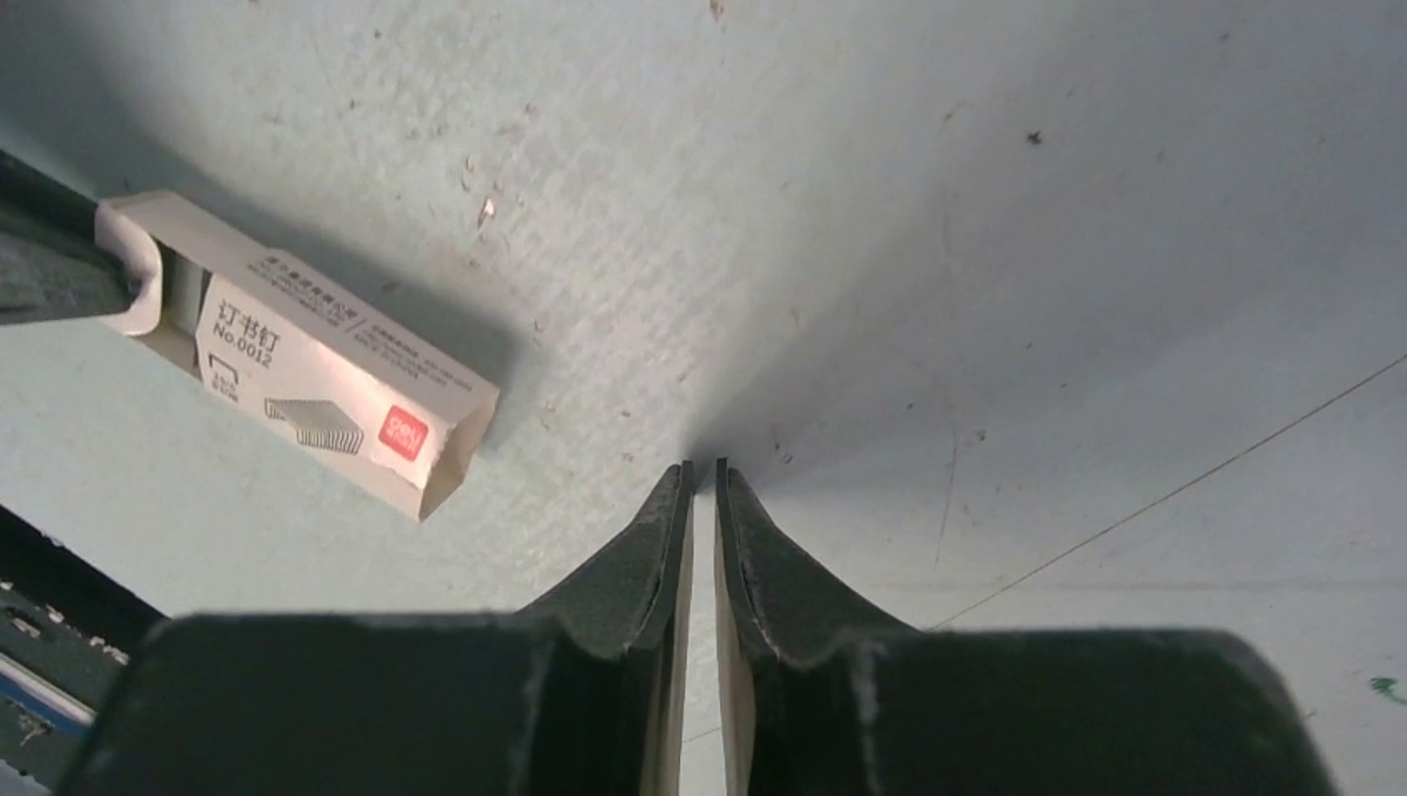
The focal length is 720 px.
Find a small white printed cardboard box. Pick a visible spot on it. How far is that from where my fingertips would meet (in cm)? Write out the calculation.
Where the fingertips would meet: at (701, 479), depth ≈ 14.9 cm
Small white printed cardboard box: at (286, 344), depth ≈ 13.3 cm
Ahead = object depth − fingertip depth = 13.3 − 14.9 = -1.6 cm
Right of the fingertips ≈ -7.8 cm
Down from the fingertips ≈ -2.7 cm
Distance = √(ahead² + right² + down²) = √((-1.6)² + (-7.8)² + (-2.7)²) = 8.4 cm
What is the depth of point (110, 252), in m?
0.135
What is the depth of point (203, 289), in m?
0.135
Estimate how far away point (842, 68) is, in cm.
10.8
